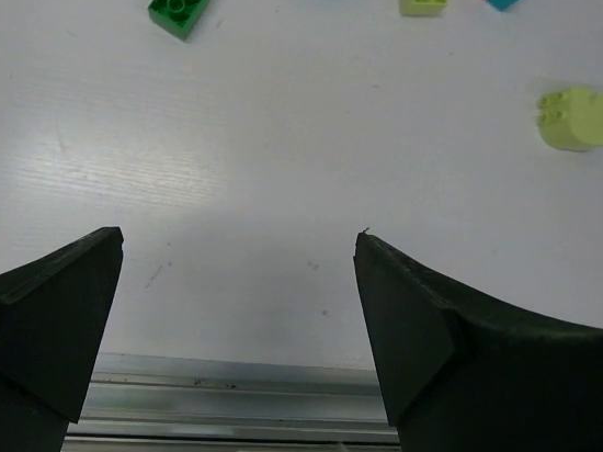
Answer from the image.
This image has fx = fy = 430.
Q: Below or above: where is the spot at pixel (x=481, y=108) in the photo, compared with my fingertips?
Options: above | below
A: above
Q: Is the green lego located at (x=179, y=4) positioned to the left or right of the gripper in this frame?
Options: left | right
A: left
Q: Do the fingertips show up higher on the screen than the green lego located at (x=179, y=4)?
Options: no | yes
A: no
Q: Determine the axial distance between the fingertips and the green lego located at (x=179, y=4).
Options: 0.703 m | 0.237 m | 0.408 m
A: 0.237 m
